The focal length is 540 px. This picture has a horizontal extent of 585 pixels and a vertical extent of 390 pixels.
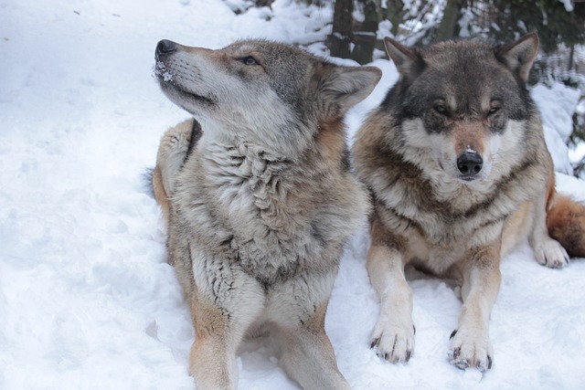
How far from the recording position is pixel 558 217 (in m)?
4.98

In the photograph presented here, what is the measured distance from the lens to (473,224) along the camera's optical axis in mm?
3953

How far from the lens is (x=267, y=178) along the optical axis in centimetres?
295

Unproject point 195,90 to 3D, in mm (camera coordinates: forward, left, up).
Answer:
(2967, 534, 571)

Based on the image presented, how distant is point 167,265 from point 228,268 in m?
0.95

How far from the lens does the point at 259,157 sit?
2947 millimetres

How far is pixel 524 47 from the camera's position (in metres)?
3.92

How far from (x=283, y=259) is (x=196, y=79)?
1.11 meters

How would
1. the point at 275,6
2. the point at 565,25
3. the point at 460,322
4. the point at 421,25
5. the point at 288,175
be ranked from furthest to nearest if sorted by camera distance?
the point at 275,6, the point at 421,25, the point at 565,25, the point at 460,322, the point at 288,175

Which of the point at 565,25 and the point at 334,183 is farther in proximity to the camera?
the point at 565,25

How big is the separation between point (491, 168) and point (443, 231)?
0.60m

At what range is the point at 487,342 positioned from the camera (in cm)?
336

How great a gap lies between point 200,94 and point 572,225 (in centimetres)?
367

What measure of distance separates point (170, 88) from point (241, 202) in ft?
2.42

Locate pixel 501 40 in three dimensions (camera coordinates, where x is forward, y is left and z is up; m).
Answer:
(7.70, -2.97, 2.20)

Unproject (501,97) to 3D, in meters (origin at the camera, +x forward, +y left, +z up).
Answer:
(3.71, -1.43, 0.67)

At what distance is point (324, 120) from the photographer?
311 cm

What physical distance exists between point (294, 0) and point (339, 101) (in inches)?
291

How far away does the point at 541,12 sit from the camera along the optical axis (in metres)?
7.25

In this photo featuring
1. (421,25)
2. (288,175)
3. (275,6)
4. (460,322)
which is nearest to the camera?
(288,175)

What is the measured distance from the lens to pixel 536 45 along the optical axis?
12.9ft

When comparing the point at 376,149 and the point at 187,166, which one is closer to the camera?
the point at 187,166

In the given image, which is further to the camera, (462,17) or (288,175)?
(462,17)
